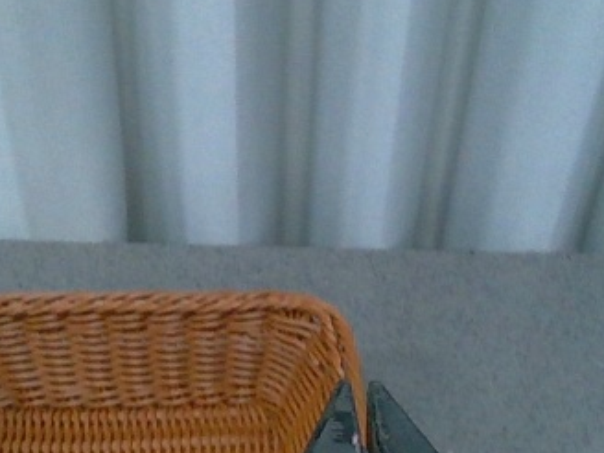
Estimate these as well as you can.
<question>Work out how far the basket at pixel (87, 374) is from the camera's viewpoint. Use cm. No need to be exact. Don't use digits.</question>
<answer>forty centimetres</answer>
<question>From this vantage point, how far off is the point at (394, 396)? Use cm. No need to be exact. Don't use digits.</question>
<answer>forty-five centimetres</answer>
<question>Figure out whether the point at (560, 11) or the point at (402, 420) is nearer the camera.</question>
<answer>the point at (402, 420)</answer>
<question>In three-dimensional space, how far apart are the basket at pixel (87, 374) and the point at (378, 378)? Use cm. No need to be exact. Don't use digits.</question>
<answer>eighteen centimetres</answer>
<question>For this photo, is the point at (378, 378) or the point at (512, 290) closer to the camera?</question>
<answer>the point at (378, 378)</answer>
<question>How far do you reckon the point at (512, 290) is from the point at (402, 420)? Use cm. No need to be exact. Don't use digits.</question>
<answer>forty-nine centimetres</answer>
<question>the depth at the point at (122, 59)? Use cm. No need to be exact. Don't use digits.</question>
<answer>fifty-two centimetres</answer>
<question>Tell me how far it is between the point at (227, 24) and the point at (394, 396). Use cm. No need to be exact. Don't use digits.</question>
<answer>twenty-six centimetres</answer>
